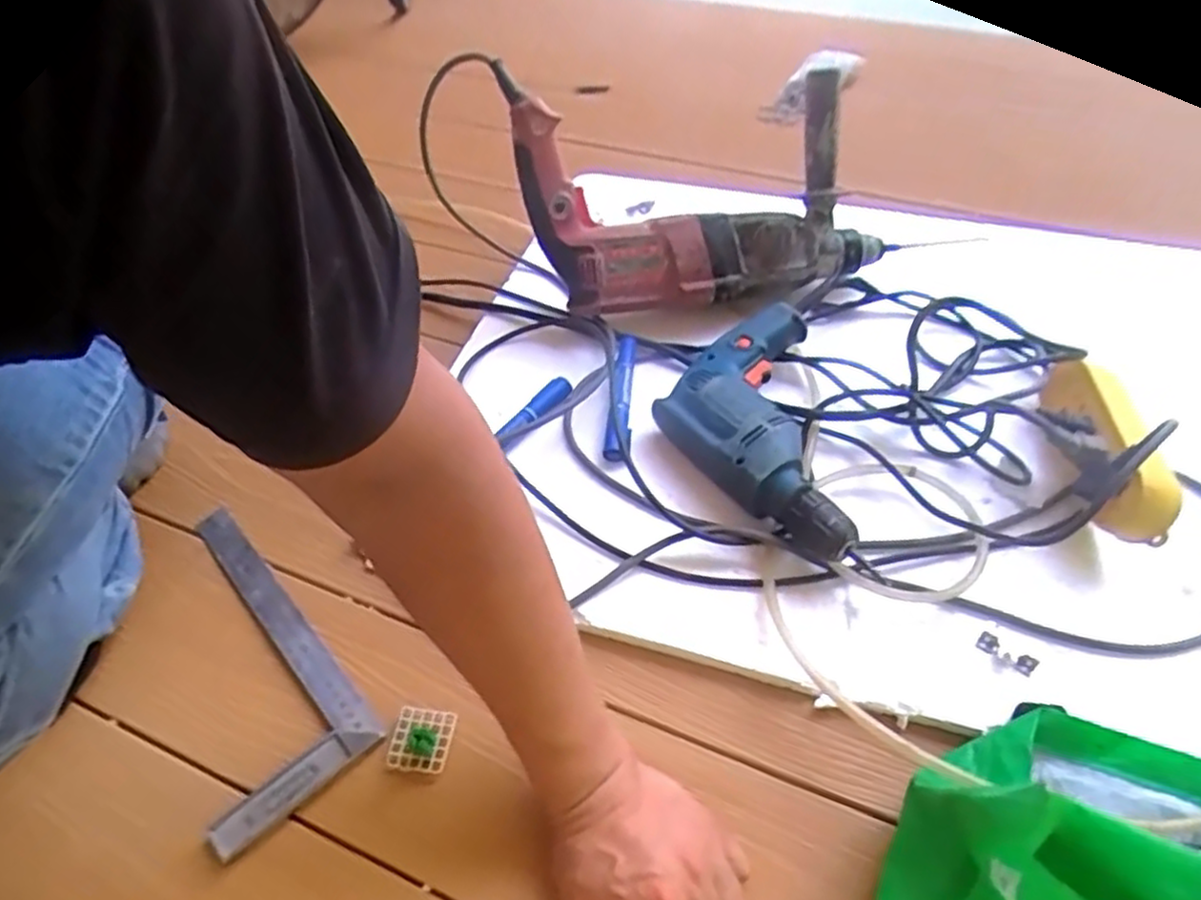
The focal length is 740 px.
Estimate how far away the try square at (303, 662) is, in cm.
57.9
